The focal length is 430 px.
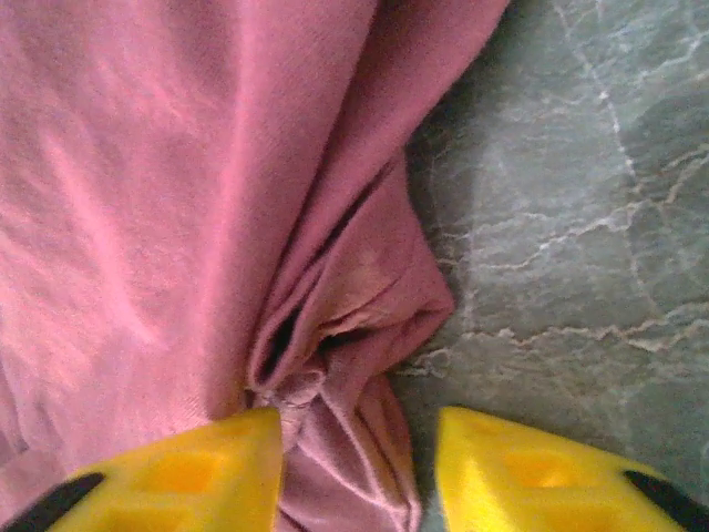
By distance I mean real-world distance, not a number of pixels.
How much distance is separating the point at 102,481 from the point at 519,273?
0.074m

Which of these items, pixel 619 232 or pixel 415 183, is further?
pixel 415 183

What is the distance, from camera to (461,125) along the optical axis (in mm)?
79

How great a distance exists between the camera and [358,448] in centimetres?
8.8

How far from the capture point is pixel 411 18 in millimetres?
69

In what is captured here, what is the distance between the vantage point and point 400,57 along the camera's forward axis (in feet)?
0.229

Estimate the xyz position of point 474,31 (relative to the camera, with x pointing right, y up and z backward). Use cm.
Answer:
(1.8, 3.7, -6.9)

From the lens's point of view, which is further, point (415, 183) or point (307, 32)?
point (415, 183)

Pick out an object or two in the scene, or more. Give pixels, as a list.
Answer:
- maroon cloth (166, 166)

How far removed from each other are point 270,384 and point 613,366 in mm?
61

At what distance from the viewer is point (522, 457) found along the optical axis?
70mm

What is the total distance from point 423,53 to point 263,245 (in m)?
0.041

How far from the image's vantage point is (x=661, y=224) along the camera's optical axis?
0.208ft

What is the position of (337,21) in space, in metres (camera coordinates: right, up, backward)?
(-0.003, 0.034, -0.061)

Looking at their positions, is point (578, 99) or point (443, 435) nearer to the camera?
point (578, 99)

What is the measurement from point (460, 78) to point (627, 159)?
32mm

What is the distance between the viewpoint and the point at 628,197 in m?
0.065

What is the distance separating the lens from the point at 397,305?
8.0 cm
